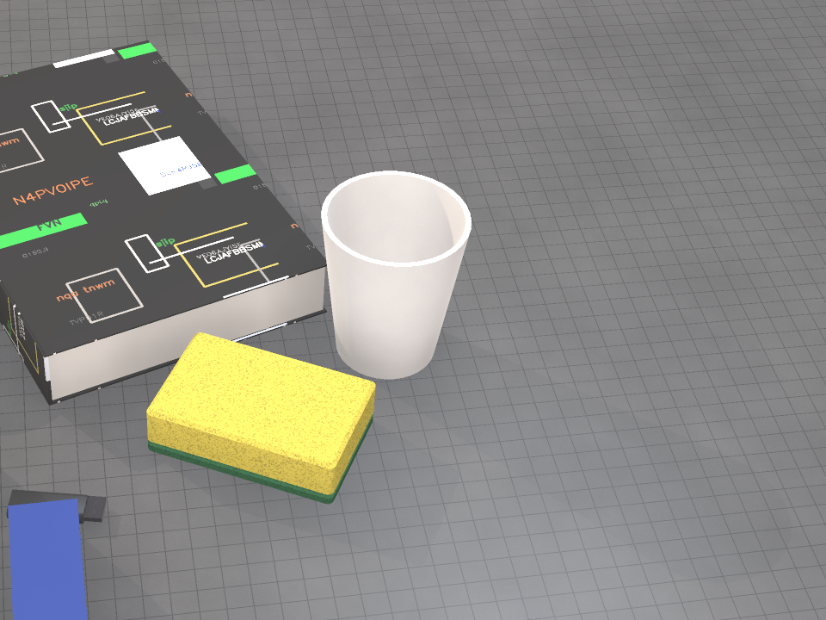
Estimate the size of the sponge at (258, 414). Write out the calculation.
Actual size ≈ 10.5 cm
Edges: (162, 386), (360, 445)
Apparent size = √((360 - 162)² + (445 - 386)²) = 207 px
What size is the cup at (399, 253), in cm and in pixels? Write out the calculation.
Actual size ≈ 11.0 cm
Edges: (391, 171), (413, 373)
Apparent size = √((413 - 391)² + (373 - 171)²) = 203 px
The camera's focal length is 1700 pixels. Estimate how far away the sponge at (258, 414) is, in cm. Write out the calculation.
Depth = focal length · actual size / apparent size = 1700 · 10.5 / 207 = 86.2 cm
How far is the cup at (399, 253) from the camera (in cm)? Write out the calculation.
Depth = focal length · actual size / apparent size = 1700 · 11.0 / 203 = 92.1 cm
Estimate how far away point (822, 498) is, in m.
0.879
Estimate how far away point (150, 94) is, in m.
1.036
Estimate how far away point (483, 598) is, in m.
0.814
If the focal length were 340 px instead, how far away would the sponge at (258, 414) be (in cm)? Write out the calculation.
Depth = focal length · actual size / apparent size = 340 · 10.5 / 207 = 17.2 cm
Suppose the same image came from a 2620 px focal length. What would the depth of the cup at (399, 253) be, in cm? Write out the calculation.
Depth = focal length · actual size / apparent size = 2620 · 11.0 / 203 = 142.0 cm
